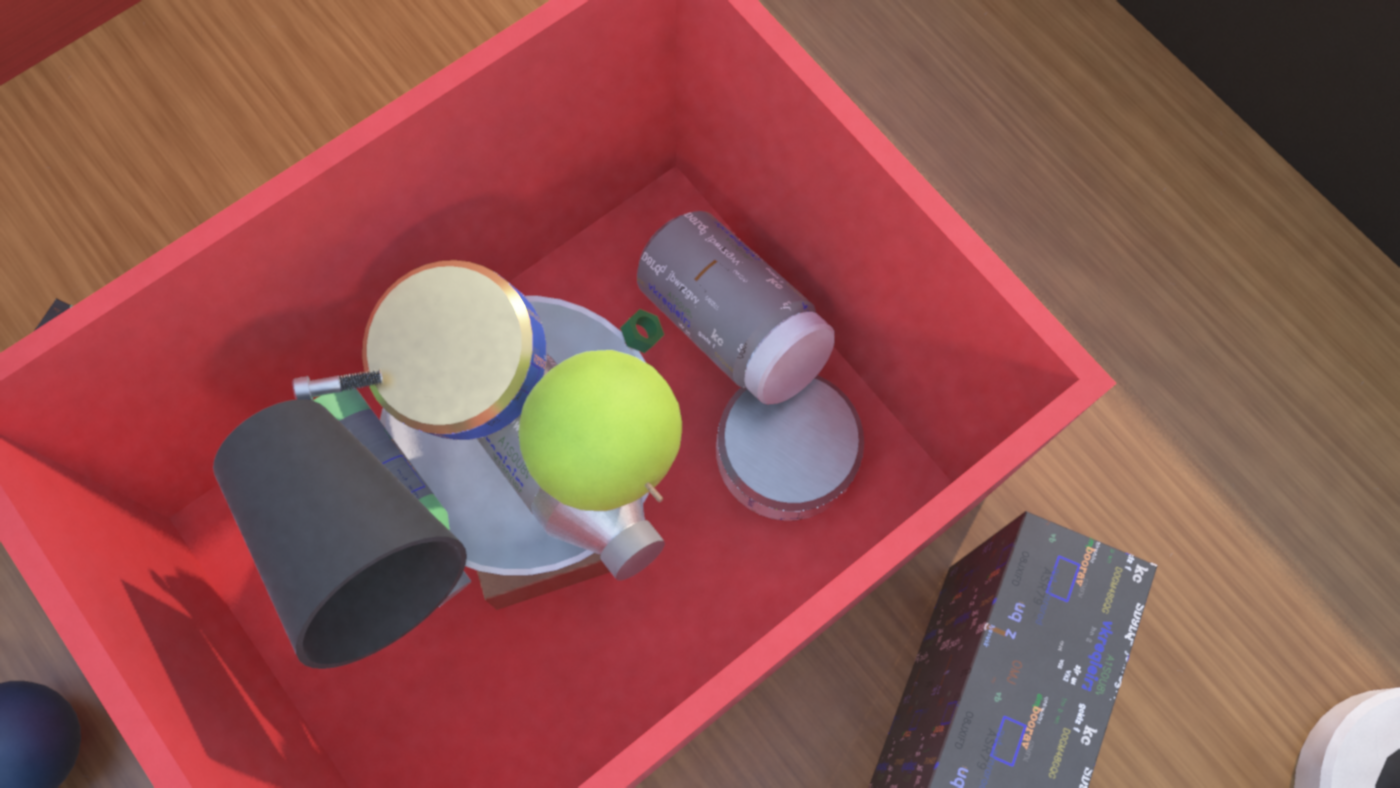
Along the viewing direction, how far away is the can @ (790, 450)? In mm, please. Roughly is fine. 677 mm
Is the distance from the camera to pixel (912, 655) smaller than the distance from the camera to the cup @ (332, 533)? no
Does pixel (713, 475) sit beyond the 1500 mm mark from the camera? no
How far apart, point to point, are the can @ (790, 450) and the nut @ (649, 326)? In mm, please. Roughly is fine. 111 mm
